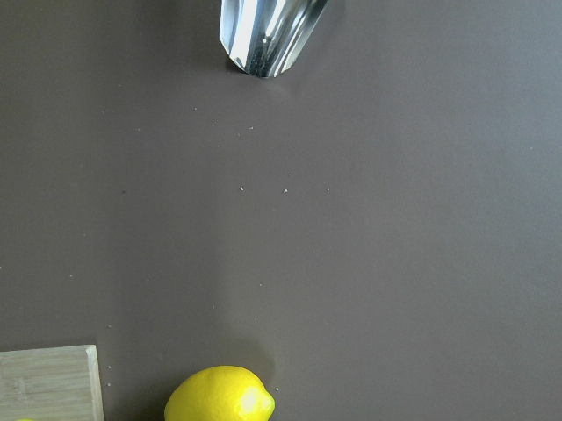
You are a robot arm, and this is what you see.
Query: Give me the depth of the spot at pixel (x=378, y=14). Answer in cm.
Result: It's roughly 36.5 centimetres from the lens.
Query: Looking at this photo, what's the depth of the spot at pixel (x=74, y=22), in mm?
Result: The spot at pixel (x=74, y=22) sits about 369 millimetres away.
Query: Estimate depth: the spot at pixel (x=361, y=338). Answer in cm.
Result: Around 36.5 centimetres.
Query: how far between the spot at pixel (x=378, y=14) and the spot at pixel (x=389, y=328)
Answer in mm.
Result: Roughly 283 millimetres in a straight line.
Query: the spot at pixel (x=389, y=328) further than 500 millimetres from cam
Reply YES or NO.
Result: NO
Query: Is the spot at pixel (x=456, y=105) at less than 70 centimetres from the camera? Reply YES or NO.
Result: YES
